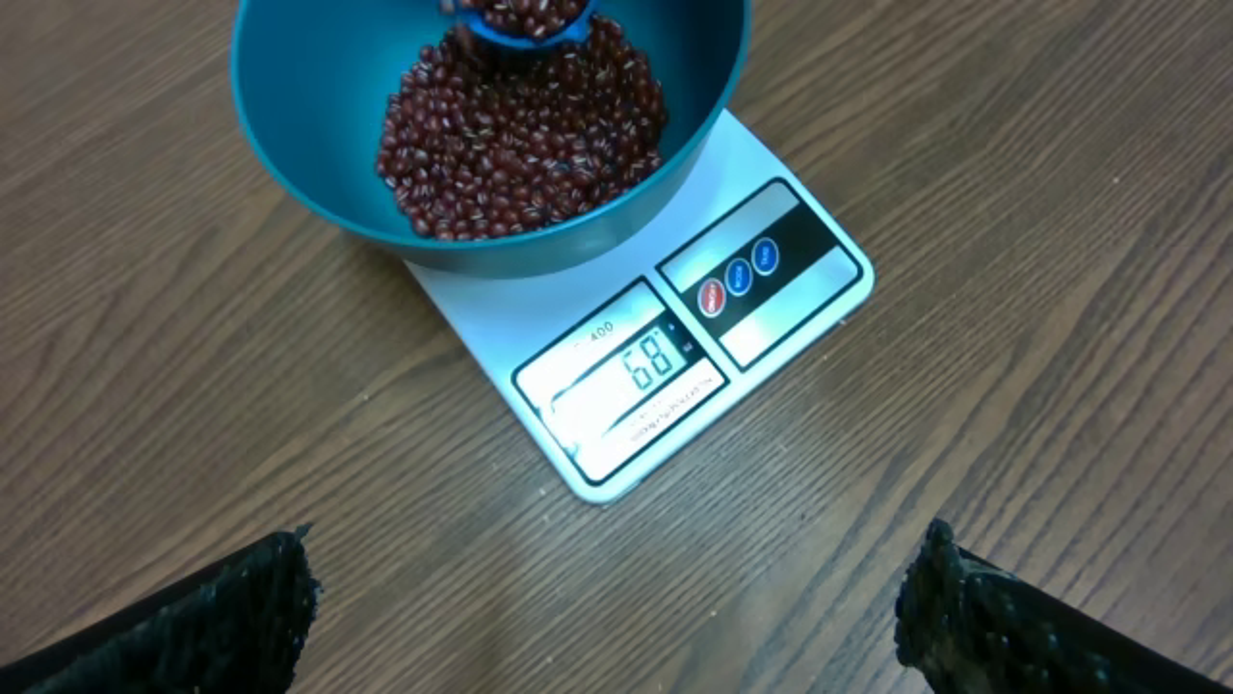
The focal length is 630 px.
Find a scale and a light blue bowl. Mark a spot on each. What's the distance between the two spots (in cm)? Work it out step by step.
Scale: pixel (623, 346), depth: about 24.9 cm
Light blue bowl: pixel (322, 51), depth: about 23.4 cm
Offset across the image: about 15.9 cm
Depth offset = 24.9 - 23.4 = 1.5 cm
Distance = sqrt(offset across the image^2 + depth offset^2) = sqrt(15.9^2 + 1.5^2) = 16.0 cm
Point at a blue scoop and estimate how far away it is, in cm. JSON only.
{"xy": [575, 31], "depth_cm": 25.9}
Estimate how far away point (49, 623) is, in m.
0.25
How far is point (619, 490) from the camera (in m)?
0.24
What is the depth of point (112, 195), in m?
0.31
